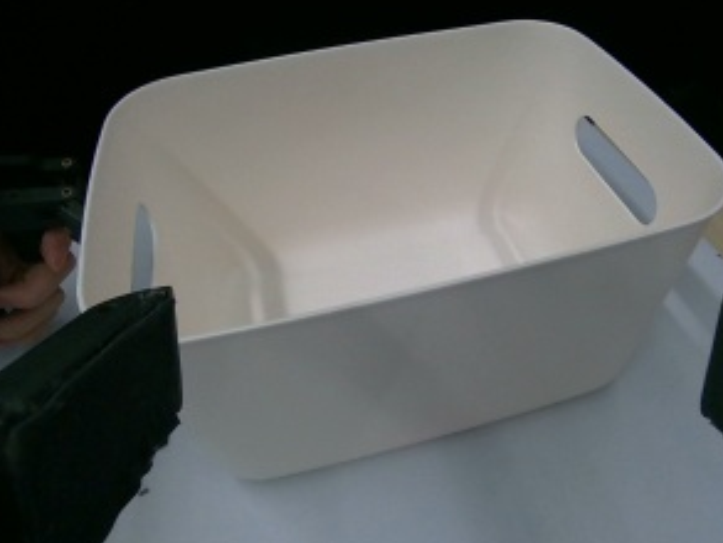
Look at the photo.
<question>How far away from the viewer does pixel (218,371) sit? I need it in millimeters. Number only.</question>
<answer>194</answer>
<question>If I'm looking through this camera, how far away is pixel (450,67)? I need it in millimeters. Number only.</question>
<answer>326</answer>
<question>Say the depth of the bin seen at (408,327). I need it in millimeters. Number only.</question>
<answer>200</answer>
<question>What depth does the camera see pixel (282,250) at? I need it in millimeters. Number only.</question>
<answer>393</answer>
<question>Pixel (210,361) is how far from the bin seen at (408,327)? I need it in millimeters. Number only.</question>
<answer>71</answer>
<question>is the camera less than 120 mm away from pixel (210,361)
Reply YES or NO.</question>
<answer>NO</answer>
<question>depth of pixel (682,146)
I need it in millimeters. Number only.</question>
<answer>241</answer>
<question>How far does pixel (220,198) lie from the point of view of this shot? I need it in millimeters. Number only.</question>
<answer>350</answer>
